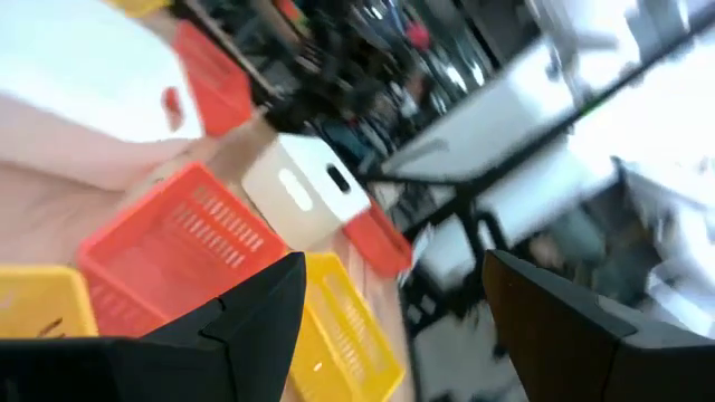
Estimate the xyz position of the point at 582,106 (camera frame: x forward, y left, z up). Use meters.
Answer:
(0.734, -0.453, 0.201)

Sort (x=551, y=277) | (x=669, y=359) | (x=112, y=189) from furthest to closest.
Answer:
(x=112, y=189), (x=551, y=277), (x=669, y=359)

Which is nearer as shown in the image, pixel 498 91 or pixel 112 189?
pixel 112 189

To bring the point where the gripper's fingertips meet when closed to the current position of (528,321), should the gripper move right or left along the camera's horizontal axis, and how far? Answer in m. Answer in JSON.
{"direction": "right", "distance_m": 0.028}

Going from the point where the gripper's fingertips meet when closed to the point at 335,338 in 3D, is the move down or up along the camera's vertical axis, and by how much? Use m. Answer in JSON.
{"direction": "down", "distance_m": 0.130}

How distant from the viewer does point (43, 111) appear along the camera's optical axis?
0.716ft

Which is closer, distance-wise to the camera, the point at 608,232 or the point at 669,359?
the point at 669,359

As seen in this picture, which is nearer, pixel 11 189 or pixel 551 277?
pixel 551 277

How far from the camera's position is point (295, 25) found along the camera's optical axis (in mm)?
2038

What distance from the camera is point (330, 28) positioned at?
0.546 meters

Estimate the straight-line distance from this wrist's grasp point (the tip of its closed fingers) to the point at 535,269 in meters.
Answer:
0.039

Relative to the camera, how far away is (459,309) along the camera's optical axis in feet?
3.020

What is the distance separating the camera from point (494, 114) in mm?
5013

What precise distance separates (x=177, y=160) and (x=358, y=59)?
318mm

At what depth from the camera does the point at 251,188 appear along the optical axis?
460mm

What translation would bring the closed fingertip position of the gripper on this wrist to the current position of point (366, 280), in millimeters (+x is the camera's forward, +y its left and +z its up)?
(503, 0, -110)

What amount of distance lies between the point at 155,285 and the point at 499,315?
262 millimetres

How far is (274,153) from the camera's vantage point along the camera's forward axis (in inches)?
17.41

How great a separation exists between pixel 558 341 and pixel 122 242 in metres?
0.273

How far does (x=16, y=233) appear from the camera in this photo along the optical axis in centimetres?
21.4

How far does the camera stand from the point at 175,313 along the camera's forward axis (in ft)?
0.885

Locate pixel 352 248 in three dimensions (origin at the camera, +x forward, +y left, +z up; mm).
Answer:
(652, 16, -78)

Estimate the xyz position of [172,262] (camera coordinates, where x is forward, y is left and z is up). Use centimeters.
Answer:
(29.5, 15.5, -4.8)

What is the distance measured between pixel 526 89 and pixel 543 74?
296 millimetres

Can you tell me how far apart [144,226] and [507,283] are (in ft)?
0.919

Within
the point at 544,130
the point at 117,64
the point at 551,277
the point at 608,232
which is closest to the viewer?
the point at 551,277

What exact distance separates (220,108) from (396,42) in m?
0.292
